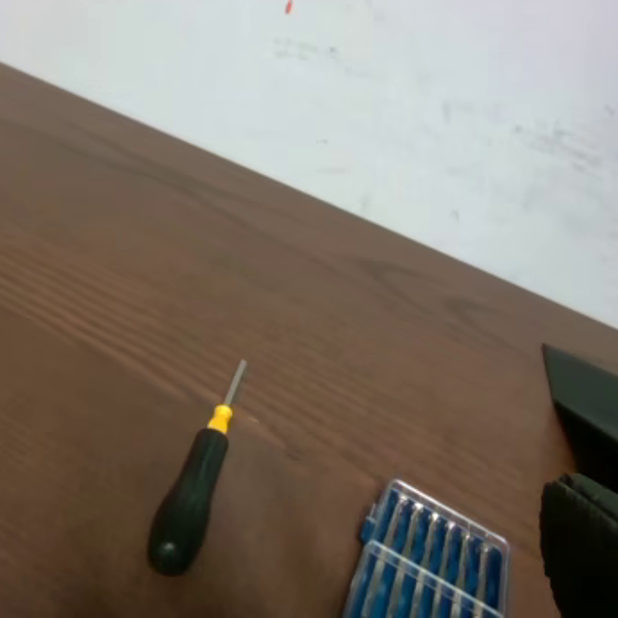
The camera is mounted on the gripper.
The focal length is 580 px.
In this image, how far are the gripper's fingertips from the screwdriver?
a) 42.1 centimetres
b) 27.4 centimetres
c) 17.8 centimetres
c
